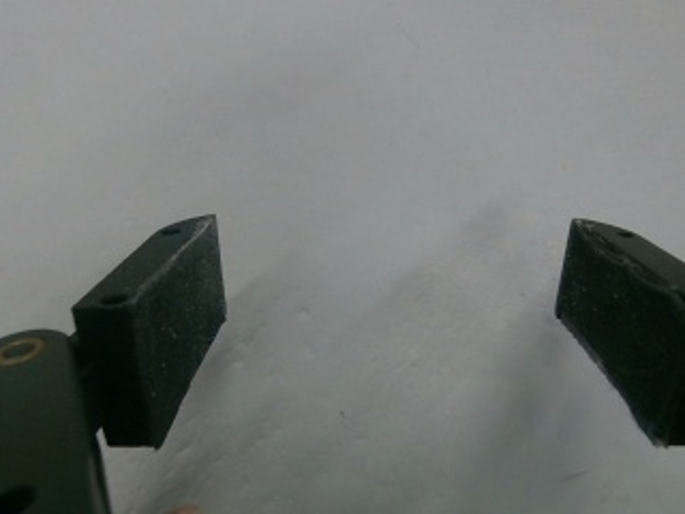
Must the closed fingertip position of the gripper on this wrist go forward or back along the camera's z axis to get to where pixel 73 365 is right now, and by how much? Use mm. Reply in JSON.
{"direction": "back", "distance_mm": 40}

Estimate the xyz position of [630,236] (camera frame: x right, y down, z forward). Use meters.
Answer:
(0.056, -0.004, 0.088)

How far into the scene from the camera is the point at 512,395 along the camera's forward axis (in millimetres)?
112

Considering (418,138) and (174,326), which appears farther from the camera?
(418,138)

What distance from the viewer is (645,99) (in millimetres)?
142

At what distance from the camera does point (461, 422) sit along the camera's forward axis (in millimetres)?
110

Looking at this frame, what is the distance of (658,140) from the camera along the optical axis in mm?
137

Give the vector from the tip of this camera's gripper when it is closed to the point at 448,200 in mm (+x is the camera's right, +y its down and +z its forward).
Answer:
(21, -11, 23)

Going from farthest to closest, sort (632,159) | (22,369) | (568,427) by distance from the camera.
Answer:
(632,159) → (568,427) → (22,369)

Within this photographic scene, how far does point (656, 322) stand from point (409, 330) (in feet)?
0.185

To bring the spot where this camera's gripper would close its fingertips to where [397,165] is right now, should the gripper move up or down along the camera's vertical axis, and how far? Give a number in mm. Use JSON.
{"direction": "up", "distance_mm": 22}

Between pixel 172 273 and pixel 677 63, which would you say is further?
pixel 677 63

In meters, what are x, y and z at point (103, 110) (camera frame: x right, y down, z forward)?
(-0.071, -0.044, 0.141)

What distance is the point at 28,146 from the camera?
13.6 centimetres

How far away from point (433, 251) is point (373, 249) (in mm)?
16

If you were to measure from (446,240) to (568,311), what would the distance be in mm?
36

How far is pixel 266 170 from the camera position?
133 mm

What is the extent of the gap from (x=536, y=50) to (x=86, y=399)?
0.510 ft

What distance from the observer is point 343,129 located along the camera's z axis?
138mm

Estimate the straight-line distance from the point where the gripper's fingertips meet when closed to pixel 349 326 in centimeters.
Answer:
2.6

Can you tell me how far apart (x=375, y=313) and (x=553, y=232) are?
5.5 centimetres

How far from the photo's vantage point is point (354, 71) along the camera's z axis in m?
0.145

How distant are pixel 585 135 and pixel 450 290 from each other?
0.066m

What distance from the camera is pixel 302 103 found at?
0.463 ft

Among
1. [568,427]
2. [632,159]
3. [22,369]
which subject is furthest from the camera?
[632,159]

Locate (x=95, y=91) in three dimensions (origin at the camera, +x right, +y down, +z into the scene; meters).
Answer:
(-0.075, -0.050, 0.143)

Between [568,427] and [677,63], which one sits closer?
[568,427]
